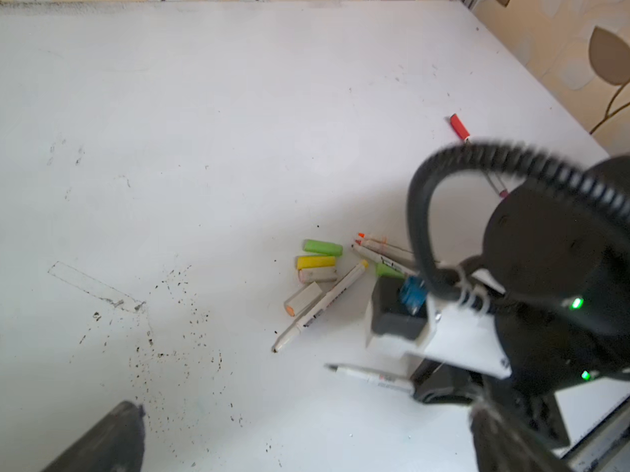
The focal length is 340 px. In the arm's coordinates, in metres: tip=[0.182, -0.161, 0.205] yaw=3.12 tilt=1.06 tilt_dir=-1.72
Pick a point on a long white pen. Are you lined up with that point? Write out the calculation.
Long white pen: at (321, 305)
Spot straight below the gripper: (245, 450)
Gap right in the picture ≈ 0.061 m
Gap up in the picture ≈ 0.111 m
Picture right, in the arm's axes = (cos(yaw), sin(yaw)) = (cos(3.12), sin(3.12)) = (-1.000, 0.022)
Picture up, in the arm's axes = (-sin(yaw), cos(yaw)) = (-0.022, -1.000)
Move = gap right × picture right + gap up × picture up = 0.061 × (-1.000, 0.022) + 0.111 × (-0.022, -1.000) = (-0.063, -0.110) m
Goal = tip + move = (0.182, -0.161) + (-0.063, -0.110) = (0.119, -0.271) m
Distance to move = √((-0.063)² + (-0.110)²) = 0.127 m
Lined up (within 0.02 m)? 0.127 ≥ 0.02, so no
